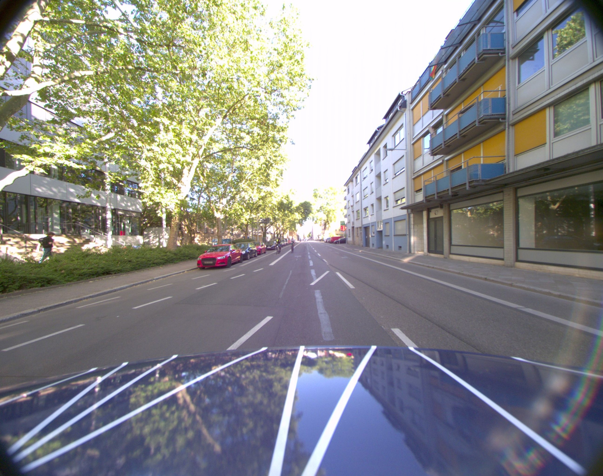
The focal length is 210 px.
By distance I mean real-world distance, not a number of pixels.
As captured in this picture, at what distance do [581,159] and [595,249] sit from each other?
12.3 m

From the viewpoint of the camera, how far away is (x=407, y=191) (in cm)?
1717

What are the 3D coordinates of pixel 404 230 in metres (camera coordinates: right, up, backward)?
(9.03, 0.84, -18.74)

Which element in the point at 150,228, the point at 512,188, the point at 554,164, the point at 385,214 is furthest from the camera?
the point at 150,228

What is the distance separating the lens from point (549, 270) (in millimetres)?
7637

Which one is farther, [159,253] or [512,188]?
[159,253]

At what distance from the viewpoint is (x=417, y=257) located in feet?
51.1

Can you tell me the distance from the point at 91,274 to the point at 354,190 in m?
35.0

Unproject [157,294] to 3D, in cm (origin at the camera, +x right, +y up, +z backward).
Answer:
(-486, -182, -711)

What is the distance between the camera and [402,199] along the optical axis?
1932cm

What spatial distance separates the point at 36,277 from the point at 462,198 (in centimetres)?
1853

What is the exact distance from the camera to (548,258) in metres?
7.66

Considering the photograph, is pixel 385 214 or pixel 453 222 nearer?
pixel 453 222

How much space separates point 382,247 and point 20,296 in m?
26.8

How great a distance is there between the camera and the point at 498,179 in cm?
847

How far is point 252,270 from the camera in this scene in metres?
11.8

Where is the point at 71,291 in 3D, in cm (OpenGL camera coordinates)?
(-821, -180, -753)

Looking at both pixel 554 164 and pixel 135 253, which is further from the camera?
pixel 135 253

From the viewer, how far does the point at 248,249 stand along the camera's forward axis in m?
17.6

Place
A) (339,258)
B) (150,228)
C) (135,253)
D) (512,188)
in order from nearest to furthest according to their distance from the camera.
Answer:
(512,188) < (135,253) < (339,258) < (150,228)

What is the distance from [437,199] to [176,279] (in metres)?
14.0

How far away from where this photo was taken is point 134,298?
6796 millimetres

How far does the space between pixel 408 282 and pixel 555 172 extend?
5867 millimetres
